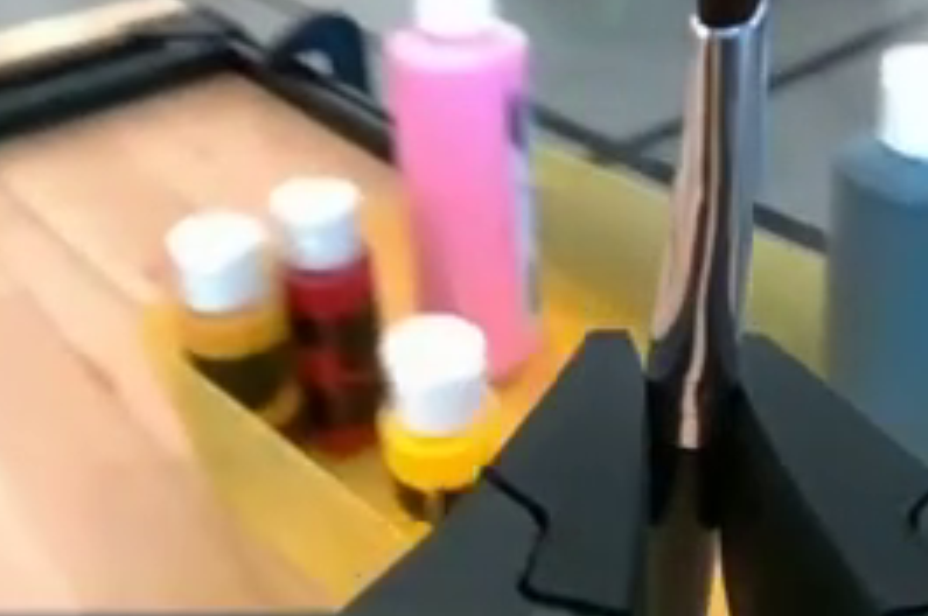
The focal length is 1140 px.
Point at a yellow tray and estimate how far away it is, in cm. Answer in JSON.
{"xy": [316, 509], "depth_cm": 32.2}
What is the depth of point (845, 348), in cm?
32.9
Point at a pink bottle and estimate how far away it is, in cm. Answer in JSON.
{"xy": [456, 57], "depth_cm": 38.6}
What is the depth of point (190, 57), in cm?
72.6
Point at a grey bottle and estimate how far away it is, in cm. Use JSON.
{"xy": [922, 183], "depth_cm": 29.9}
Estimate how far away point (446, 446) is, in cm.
30.7
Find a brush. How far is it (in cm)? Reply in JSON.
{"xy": [719, 148], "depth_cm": 9.8}
